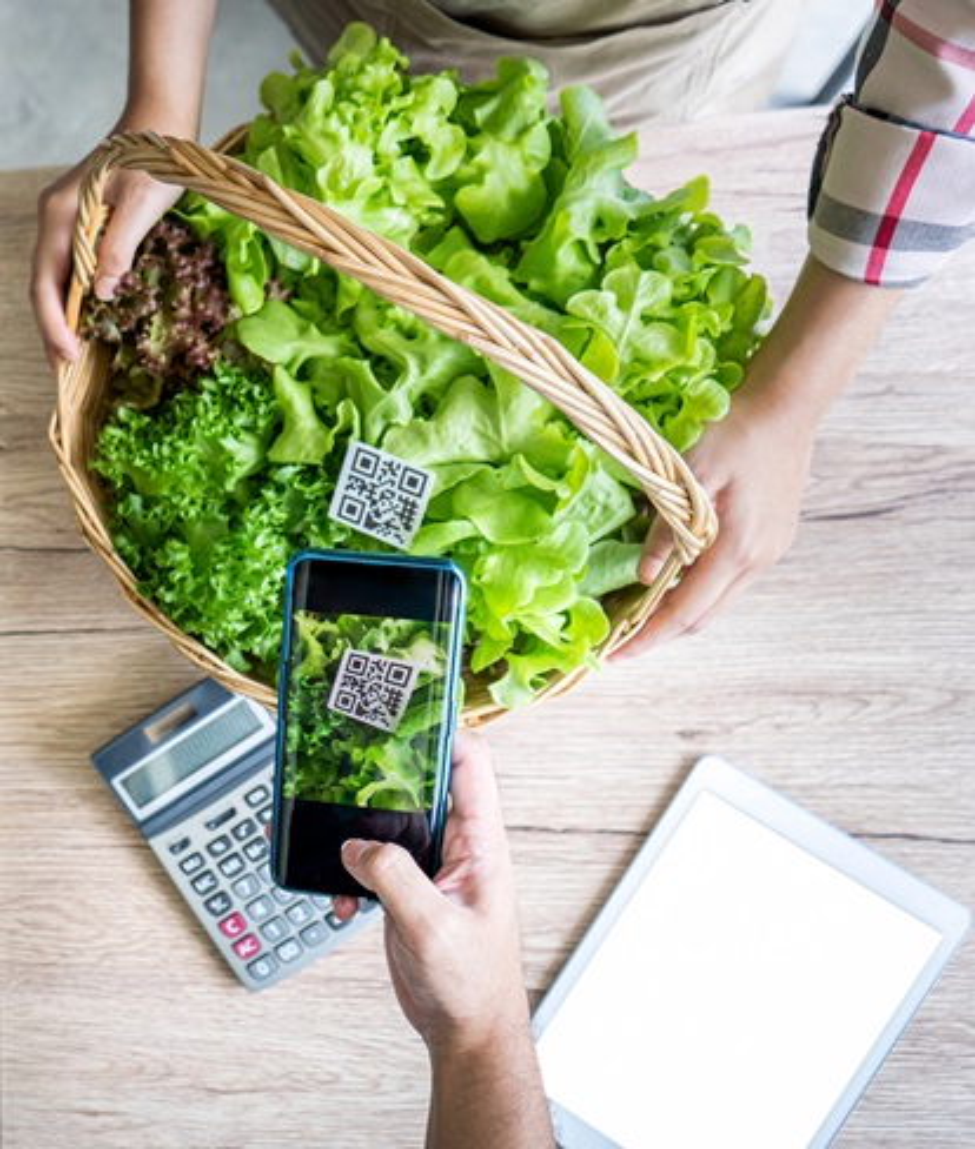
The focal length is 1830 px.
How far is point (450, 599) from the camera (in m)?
0.85
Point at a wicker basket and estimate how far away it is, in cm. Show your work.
Location: (399, 290)
Edges: (74, 248), (714, 530)
Size in pixels = √((714 − 74)² + (530 − 248)²) = 699 px
Physical size ≈ 30.3 cm
Distance from the camera = focal length × physical size / size in pixels = 1830 × 30.3 / 699 = 79.3 cm
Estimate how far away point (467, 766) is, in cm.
89.9
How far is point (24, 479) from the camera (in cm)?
101.1
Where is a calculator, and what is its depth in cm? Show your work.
Location: (222, 829)
Edges: (161, 707), (295, 971)
Size in pixels = √((295 − 161)² + (971 − 707)²) = 296 px
Physical size ≈ 15.9 cm
Distance from the camera = focal length × physical size / size in pixels = 1830 × 15.9 / 296 = 98.3 cm
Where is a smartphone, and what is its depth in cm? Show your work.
Location: (363, 712)
Edges: (337, 893), (387, 554)
Size in pixels = √((387 − 337)² + (893 − 554)²) = 343 px
Physical size ≈ 16.2 cm
Distance from the camera = focal length × physical size / size in pixels = 1830 × 16.2 / 343 = 86.4 cm
